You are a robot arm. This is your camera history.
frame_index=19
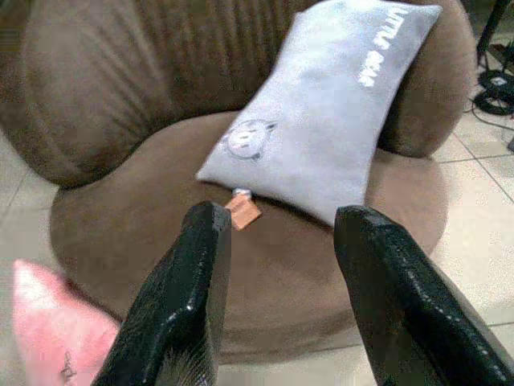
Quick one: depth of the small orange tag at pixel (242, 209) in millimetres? 520
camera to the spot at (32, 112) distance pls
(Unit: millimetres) 535
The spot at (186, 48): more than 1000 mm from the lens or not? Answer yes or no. No.
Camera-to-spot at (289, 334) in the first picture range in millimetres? 488
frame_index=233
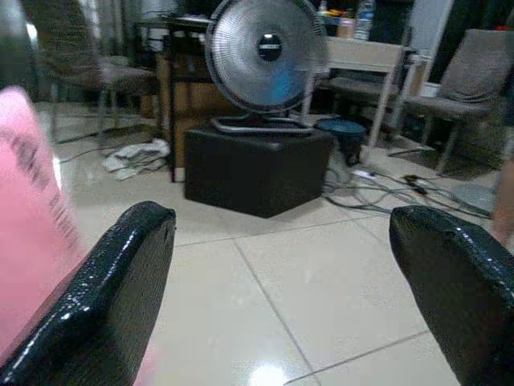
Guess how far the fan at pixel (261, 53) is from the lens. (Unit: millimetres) 1169
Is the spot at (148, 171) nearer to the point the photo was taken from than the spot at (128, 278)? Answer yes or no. No.
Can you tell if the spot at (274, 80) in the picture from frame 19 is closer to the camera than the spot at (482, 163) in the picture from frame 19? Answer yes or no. Yes.
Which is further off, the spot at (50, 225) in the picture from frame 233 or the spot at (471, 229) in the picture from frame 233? spot at (50, 225) in the picture from frame 233
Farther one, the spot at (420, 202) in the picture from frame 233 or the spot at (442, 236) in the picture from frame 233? spot at (420, 202) in the picture from frame 233
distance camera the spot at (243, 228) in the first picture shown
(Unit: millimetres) 516
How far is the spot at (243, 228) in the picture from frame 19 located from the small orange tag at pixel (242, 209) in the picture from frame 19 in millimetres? 30
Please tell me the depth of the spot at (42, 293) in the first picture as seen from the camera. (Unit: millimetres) 541
